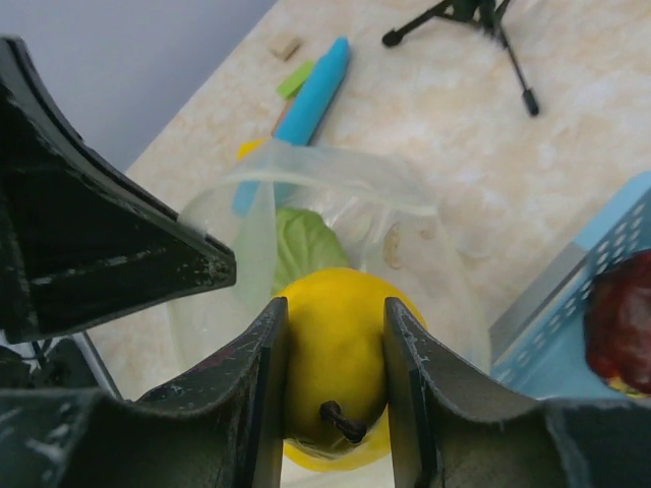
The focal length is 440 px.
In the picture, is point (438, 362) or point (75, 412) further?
point (438, 362)

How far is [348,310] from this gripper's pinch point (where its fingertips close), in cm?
0.6

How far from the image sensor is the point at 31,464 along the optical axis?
3.3cm

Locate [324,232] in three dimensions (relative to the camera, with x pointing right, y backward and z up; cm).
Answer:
(0.0, -33.1, 0.9)

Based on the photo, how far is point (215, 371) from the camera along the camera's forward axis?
8.6 centimetres

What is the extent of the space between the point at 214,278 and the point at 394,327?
0.348 feet

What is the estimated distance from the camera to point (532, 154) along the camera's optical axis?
1.161 ft

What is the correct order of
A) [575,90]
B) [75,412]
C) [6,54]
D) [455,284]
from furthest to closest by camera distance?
[575,90] > [455,284] > [6,54] > [75,412]

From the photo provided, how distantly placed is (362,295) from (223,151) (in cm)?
42.8

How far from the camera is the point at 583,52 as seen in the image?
14.68 inches

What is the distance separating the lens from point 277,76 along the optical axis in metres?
0.550

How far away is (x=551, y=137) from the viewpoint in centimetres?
35.3

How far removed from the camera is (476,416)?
2.11 inches

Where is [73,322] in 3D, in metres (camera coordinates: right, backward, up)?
(-0.094, -0.170, -0.030)

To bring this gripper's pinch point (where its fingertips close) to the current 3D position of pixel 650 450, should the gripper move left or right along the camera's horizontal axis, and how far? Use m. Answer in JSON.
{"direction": "right", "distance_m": 0.018}

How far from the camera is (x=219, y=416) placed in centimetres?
6.5

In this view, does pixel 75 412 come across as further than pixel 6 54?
No

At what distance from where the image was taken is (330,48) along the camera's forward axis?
0.529m

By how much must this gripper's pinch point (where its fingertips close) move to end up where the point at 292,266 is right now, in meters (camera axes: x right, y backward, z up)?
(-0.028, -0.167, 0.005)

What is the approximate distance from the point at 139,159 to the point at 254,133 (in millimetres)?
190

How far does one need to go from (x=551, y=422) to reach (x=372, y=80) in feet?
1.563

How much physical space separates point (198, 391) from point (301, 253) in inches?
9.59

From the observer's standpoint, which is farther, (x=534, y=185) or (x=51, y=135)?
(x=534, y=185)

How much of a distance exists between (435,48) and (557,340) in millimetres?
320

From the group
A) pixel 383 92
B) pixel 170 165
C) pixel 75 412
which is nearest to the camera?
pixel 75 412

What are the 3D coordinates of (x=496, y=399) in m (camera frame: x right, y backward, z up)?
(0.027, -0.067, -0.024)

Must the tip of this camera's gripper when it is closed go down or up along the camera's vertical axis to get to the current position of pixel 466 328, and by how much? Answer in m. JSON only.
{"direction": "down", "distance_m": 0.041}
